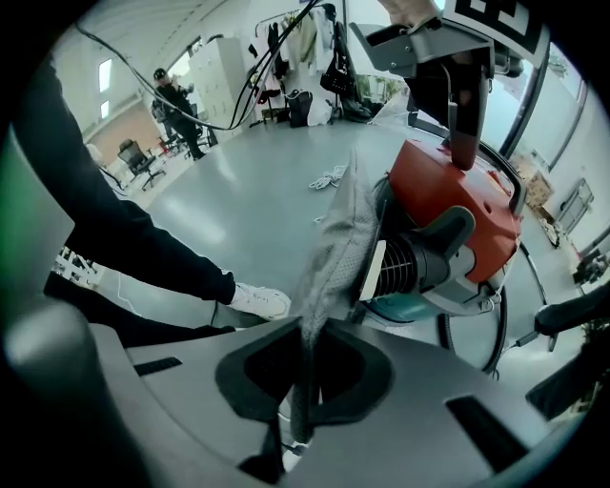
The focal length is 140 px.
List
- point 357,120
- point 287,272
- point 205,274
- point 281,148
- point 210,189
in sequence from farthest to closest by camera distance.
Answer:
1. point 357,120
2. point 281,148
3. point 210,189
4. point 287,272
5. point 205,274

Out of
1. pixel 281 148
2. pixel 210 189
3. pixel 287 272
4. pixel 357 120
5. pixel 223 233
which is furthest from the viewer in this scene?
pixel 357 120

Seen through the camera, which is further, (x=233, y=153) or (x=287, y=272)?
(x=233, y=153)

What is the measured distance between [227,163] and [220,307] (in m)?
1.242

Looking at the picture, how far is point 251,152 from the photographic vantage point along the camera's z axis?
45.76 inches

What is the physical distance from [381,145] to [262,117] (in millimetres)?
2120

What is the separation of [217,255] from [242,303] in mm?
345

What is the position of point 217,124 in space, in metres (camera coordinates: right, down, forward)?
(-1.663, -2.241, 1.941)

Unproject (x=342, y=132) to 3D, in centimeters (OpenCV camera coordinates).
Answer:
(35.7, -116.7, 125.3)

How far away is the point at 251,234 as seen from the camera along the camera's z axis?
0.639 meters

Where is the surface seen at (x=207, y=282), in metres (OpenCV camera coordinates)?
(-0.238, 0.087, 0.297)

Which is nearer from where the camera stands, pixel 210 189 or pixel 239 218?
pixel 239 218

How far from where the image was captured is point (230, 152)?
1.278 metres

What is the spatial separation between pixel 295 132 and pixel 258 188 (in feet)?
3.399

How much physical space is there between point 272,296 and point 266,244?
25.2 cm

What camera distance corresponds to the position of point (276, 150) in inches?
44.27

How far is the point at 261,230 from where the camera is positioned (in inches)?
25.46

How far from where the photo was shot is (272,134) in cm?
139.6

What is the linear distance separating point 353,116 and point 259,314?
2.257 meters

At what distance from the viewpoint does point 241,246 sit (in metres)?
0.610

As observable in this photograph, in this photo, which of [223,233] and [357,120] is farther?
[357,120]

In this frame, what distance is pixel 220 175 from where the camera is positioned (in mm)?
996

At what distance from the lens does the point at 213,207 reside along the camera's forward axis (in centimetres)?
78.5
